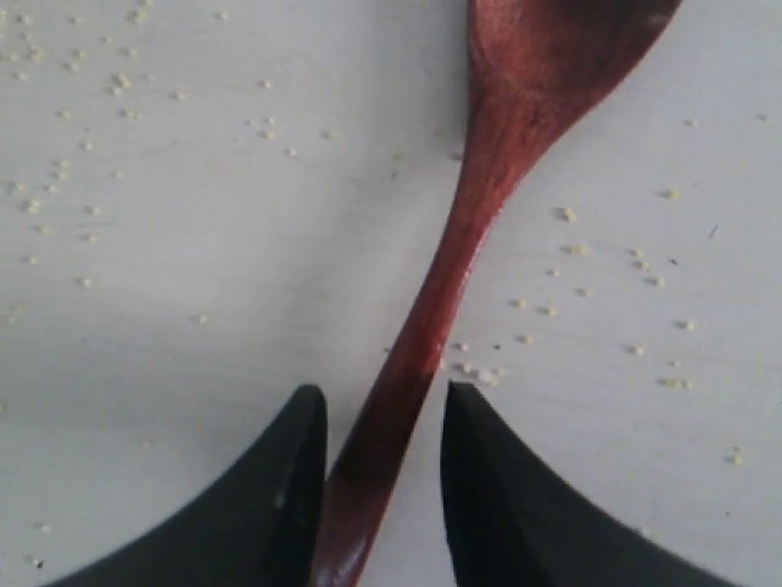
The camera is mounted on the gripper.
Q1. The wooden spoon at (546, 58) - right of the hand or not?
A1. yes

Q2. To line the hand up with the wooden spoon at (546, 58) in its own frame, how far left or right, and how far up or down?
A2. right 3.4 cm, up 6.9 cm

